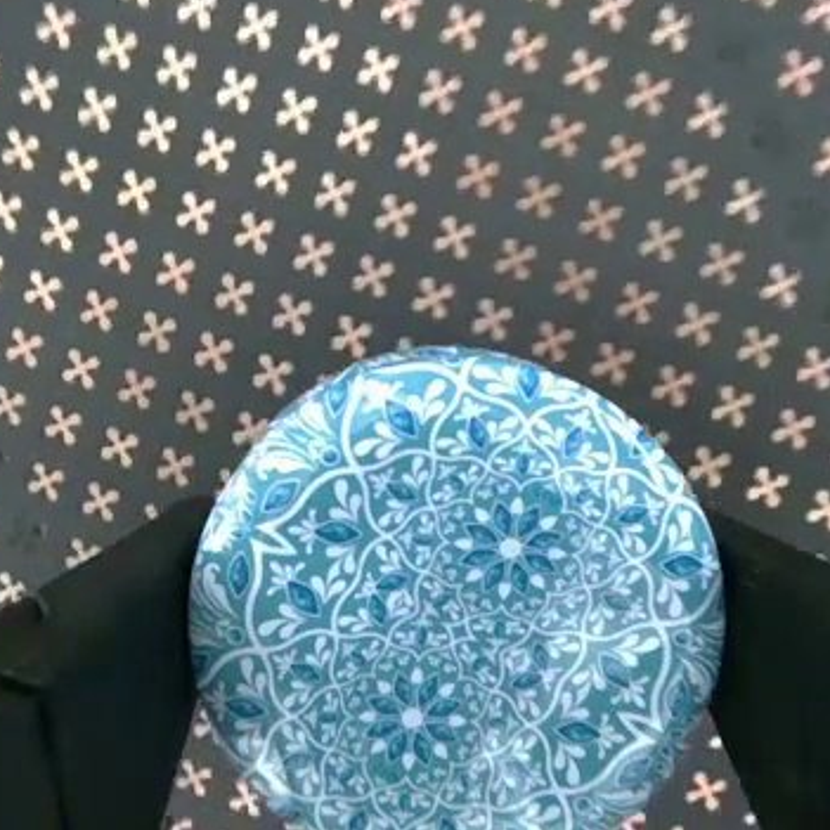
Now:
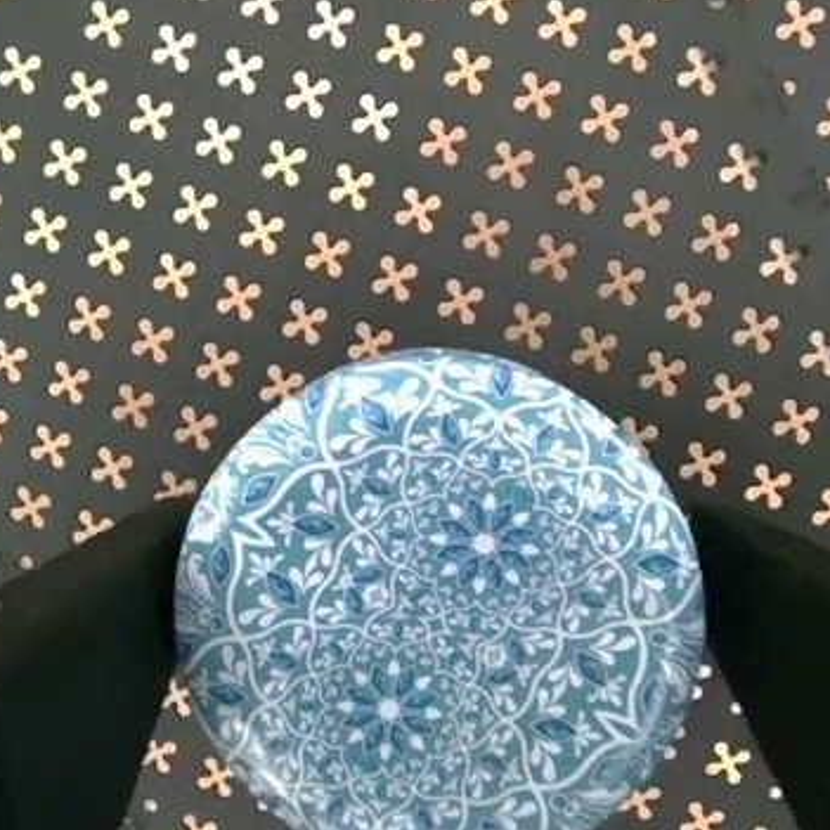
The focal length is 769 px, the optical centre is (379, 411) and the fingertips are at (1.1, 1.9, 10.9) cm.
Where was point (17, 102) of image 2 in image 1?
[38, 118]
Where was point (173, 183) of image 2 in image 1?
[176, 189]
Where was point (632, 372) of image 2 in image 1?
[645, 384]
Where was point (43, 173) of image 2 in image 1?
[59, 180]
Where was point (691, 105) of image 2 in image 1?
[698, 144]
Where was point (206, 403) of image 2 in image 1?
[204, 387]
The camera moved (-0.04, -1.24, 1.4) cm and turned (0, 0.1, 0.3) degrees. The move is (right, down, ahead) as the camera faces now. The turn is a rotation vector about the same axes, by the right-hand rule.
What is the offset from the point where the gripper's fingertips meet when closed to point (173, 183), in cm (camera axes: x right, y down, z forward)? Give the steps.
Same point in image 1: (176, 189)
Lens distortion: small
Without the rotation = (176, 189) rotated by (0, -0.1, -0.3) degrees = (173, 190)
Shift in y = 190 - 183 = 7 px, too small to triangulate
Estimated depth: about 12.4 cm
Right of the camera = (x - centre x) * depth / focal length = (173 - 379) * 12.4 / 769 = -3.3 cm
Down from the camera = (y - centre y) * depth / focal length = (183 - 411) * 12.4 / 769 = -3.7 cm
From the fingertips = (right, down, depth) - fingertips = (-3.3, -3.7, 12.4) - (1.1, 1.9, 10.9) = (-4.4, -5.6, 1.5) cm
Would closing now pinch that exact spot? no
